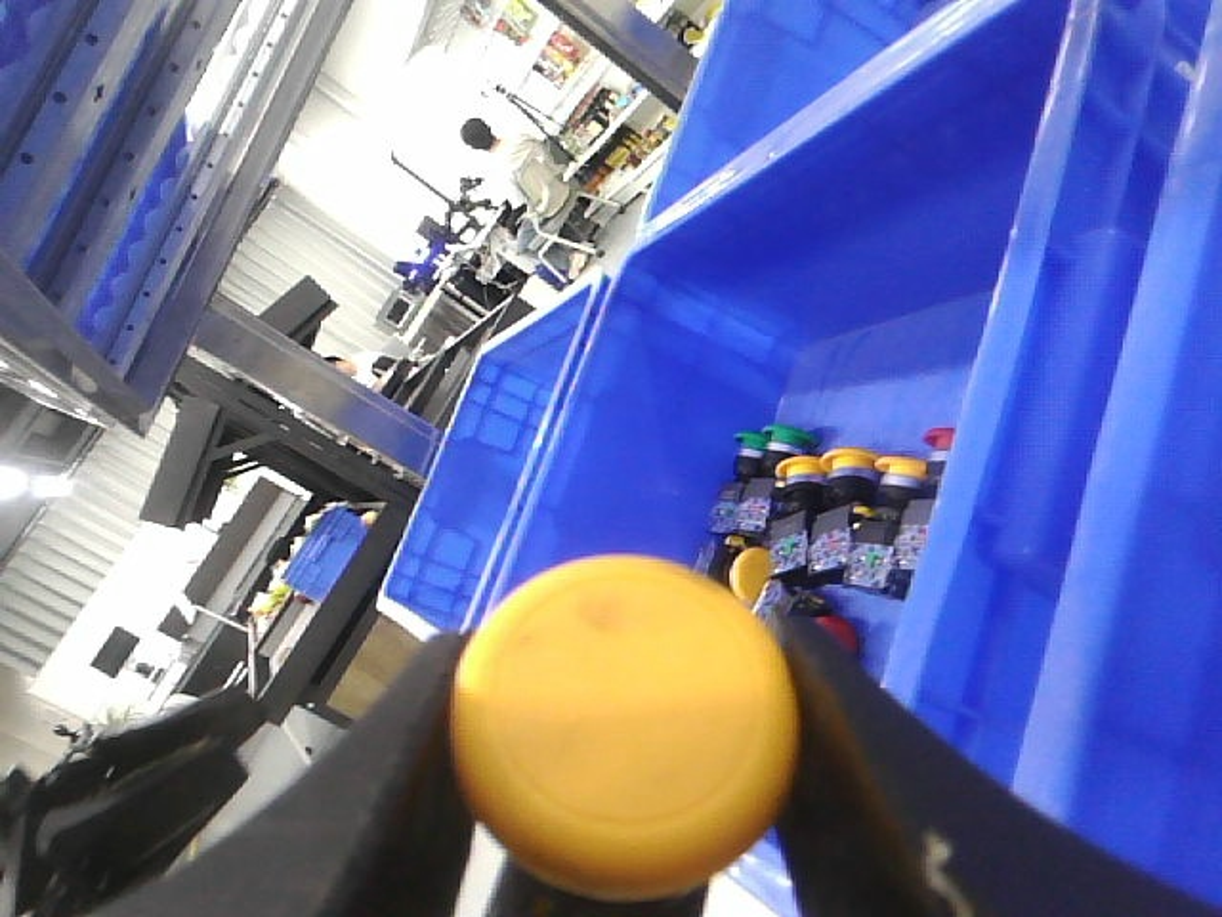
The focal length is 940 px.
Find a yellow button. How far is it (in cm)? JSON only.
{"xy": [625, 711], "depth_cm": 10.1}
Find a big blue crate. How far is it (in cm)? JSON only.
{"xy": [503, 419], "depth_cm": 113.3}
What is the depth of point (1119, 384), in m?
0.234
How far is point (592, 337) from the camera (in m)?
0.678
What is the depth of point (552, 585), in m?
0.112
